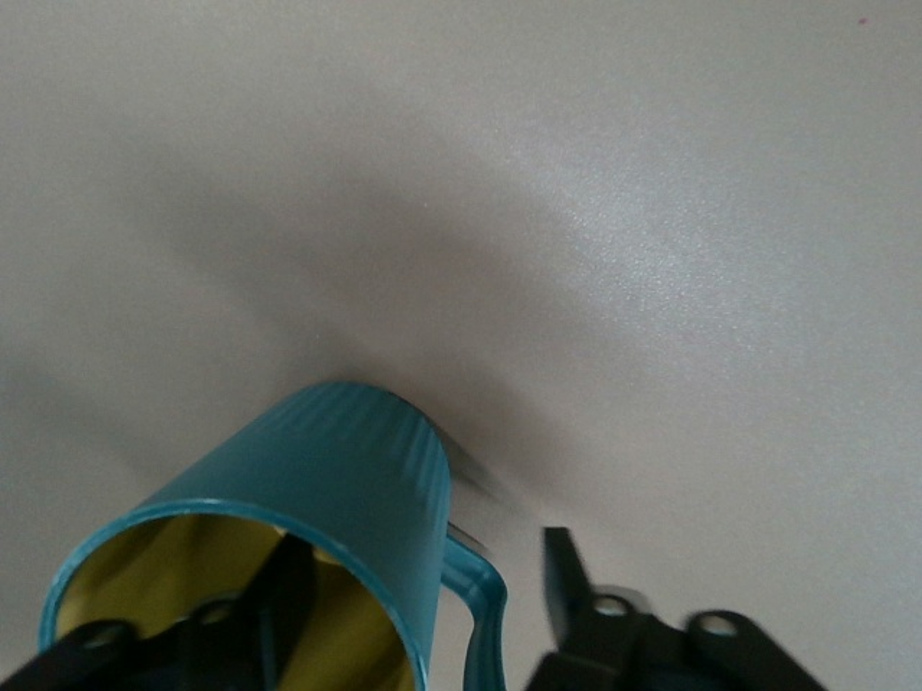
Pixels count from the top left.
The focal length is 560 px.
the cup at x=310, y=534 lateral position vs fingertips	0.8 inches left
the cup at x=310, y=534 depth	4.2 inches
